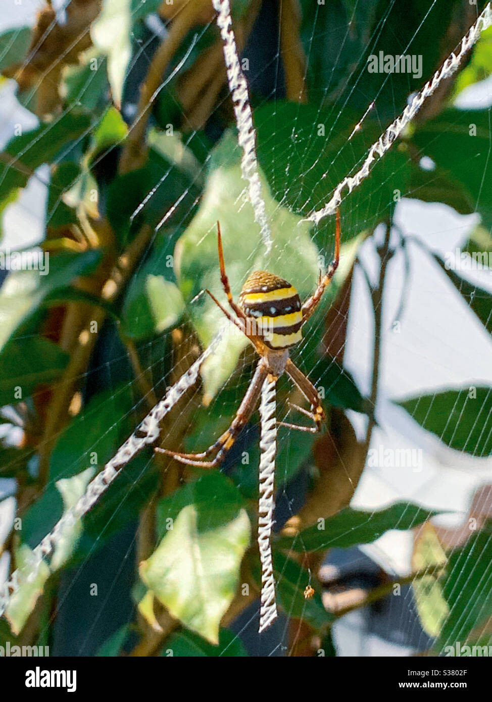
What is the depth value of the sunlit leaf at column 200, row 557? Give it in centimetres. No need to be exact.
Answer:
20 cm
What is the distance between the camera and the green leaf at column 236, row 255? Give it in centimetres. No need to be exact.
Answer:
20 cm
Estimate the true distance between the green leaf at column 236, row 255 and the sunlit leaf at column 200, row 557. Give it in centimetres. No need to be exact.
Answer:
6 cm
